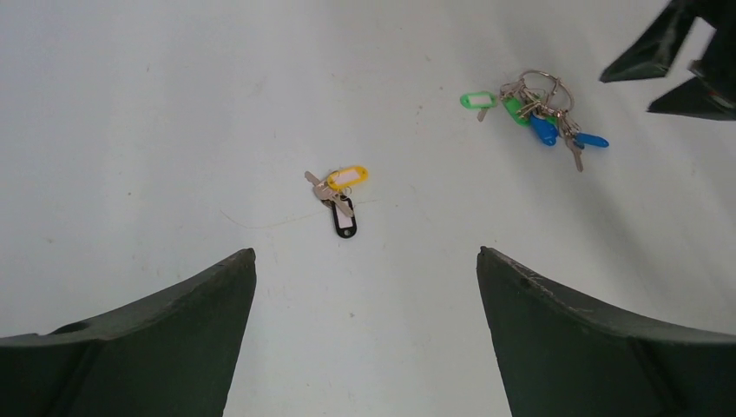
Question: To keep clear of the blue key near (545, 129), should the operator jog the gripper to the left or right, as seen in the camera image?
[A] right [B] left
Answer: B

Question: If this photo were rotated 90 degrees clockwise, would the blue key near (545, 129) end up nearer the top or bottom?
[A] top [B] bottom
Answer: B

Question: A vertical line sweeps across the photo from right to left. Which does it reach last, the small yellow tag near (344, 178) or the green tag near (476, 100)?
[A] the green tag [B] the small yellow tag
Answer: B

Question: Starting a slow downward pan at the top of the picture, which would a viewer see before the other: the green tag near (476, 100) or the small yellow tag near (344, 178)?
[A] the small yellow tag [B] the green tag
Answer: B

